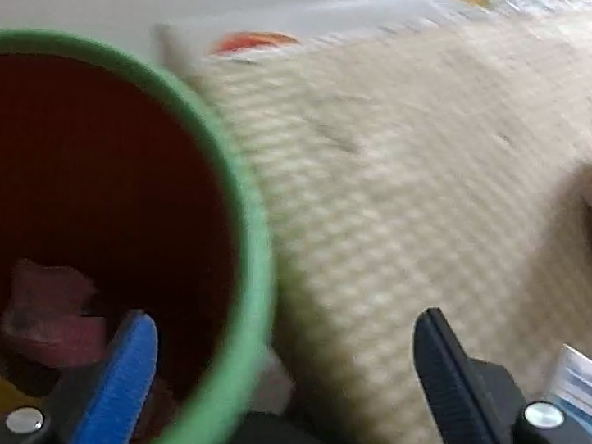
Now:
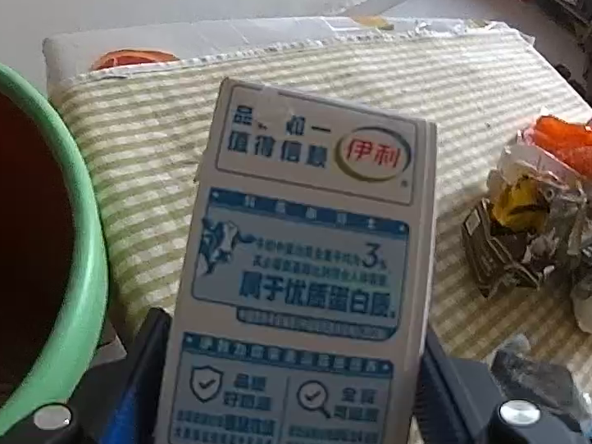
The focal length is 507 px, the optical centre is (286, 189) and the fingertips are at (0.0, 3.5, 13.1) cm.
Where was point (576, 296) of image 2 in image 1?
out of view
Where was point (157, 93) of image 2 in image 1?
[287, 77]
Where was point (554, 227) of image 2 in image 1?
out of view
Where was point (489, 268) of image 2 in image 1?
out of view
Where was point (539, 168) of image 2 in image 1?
out of view
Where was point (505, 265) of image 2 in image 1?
out of view
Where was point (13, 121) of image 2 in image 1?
[138, 107]
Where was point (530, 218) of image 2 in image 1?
out of view
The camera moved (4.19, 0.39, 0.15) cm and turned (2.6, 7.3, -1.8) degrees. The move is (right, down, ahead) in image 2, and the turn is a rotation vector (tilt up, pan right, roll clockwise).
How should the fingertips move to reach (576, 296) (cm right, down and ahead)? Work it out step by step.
In image 1: out of view, so can't triangulate
Depth by eye ≈ 28.4 cm
Right of the camera ≈ 18.7 cm
Down from the camera ≈ 6.9 cm
Offset = (right, down, depth) - fingertips = (18.7, 6.9, 28.4) - (0.0, 3.5, 13.1) = (18.7, 3.4, 15.3) cm
Between the fingers? no
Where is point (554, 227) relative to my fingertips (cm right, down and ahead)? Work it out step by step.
In image 1: out of view, so can't triangulate
Depth by eye ≈ 26.2 cm
Right of the camera ≈ 15.4 cm
Down from the camera ≈ 2.2 cm
Offset = (right, down, depth) - fingertips = (15.4, 2.2, 26.2) - (0.0, 3.5, 13.1) = (15.4, -1.3, 13.1) cm
Between the fingers? no
